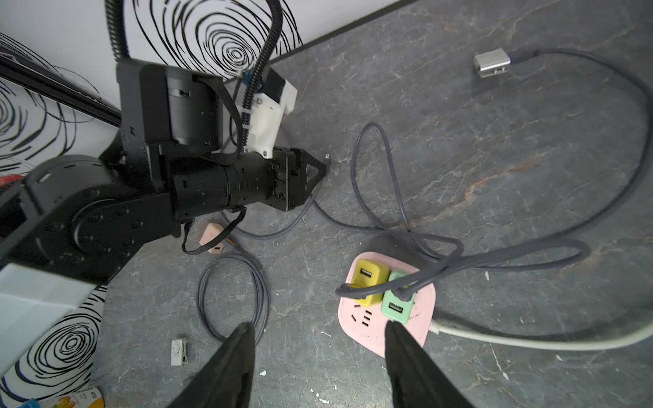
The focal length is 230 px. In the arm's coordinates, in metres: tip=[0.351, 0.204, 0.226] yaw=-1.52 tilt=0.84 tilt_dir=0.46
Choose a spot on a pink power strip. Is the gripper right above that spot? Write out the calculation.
Pink power strip: at (374, 328)
Where the gripper would land: (380, 300)
Gap right in the image ≈ -0.016 m
Gap up in the image ≈ -0.032 m
Image right, in the arm's axes = (cos(yaw), sin(yaw)) = (cos(-1.52), sin(-1.52)) = (0.051, -0.999)
Image up, in the arm's axes = (-sin(yaw), cos(yaw)) = (0.999, 0.051)
Move = gap right · image right + gap up · image up = -0.016 · (0.051, -0.999) + (-0.032) · (0.999, 0.051) = (-0.033, 0.014) m
Target = tip + move = (0.351, 0.204) + (-0.033, 0.014) = (0.318, 0.218) m
Distance to move = √((-0.033)² + 0.014²) = 0.036 m
Lined up (within 0.02 m)? 0.036 ≥ 0.02, so no
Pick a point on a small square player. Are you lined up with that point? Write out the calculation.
Small square player: at (179, 351)
Where the gripper would land: (380, 300)
Gap right in the image ≈ -0.362 m
Gap up in the image ≈ -0.098 m
Image right, in the arm's axes = (cos(yaw), sin(yaw)) = (cos(-1.52), sin(-1.52)) = (0.051, -0.999)
Image up, in the arm's axes = (-sin(yaw), cos(yaw)) = (0.999, 0.051)
Move = gap right · image right + gap up · image up = -0.362 · (0.051, -0.999) + (-0.098) · (0.999, 0.051) = (-0.116, 0.357) m
Target = tip + move = (0.351, 0.204) + (-0.116, 0.357) = (0.235, 0.561) m
Distance to move = √((-0.116)² + 0.357²) = 0.375 m
Lined up (within 0.02 m)? 0.375 ≥ 0.02, so no
